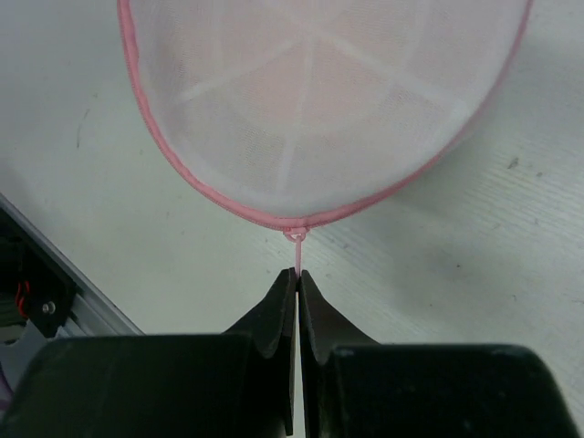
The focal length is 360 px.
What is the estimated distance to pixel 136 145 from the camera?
34.1cm

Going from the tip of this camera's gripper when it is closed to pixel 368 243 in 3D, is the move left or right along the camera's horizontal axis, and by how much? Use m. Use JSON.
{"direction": "right", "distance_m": 0.048}

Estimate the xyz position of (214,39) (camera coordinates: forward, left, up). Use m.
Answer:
(0.152, 0.036, 0.079)

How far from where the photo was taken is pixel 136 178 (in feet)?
1.121

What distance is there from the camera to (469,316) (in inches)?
8.54

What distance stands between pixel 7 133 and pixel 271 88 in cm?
45.8

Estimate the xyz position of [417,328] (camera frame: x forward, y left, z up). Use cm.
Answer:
(23.1, -7.6, -6.7)

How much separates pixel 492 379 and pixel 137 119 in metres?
0.372

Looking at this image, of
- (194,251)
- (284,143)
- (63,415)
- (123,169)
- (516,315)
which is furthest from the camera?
(123,169)

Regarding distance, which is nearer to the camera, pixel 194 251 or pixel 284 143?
pixel 284 143

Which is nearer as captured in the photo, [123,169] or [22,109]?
[123,169]

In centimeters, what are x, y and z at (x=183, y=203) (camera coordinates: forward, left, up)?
(31.5, 10.2, 1.9)

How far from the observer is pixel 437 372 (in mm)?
32

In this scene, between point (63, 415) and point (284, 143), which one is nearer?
point (63, 415)

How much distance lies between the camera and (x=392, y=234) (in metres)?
0.237

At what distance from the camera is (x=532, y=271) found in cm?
20.3

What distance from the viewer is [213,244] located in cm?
30.1

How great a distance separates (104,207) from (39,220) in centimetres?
11.6

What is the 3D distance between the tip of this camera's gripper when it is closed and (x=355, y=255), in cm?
10.7

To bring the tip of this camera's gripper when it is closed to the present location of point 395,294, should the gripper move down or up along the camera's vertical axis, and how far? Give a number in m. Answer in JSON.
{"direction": "down", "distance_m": 0.028}

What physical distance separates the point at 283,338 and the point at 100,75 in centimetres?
39.2

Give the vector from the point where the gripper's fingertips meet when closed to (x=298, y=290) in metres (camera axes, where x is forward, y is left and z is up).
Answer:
(-0.026, -0.001, -0.005)

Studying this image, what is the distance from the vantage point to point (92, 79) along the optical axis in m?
0.370

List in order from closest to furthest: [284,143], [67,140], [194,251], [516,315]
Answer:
[284,143] → [516,315] → [194,251] → [67,140]

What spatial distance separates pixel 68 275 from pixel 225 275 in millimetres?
208

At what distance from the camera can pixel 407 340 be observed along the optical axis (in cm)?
3.4

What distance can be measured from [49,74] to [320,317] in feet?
1.531
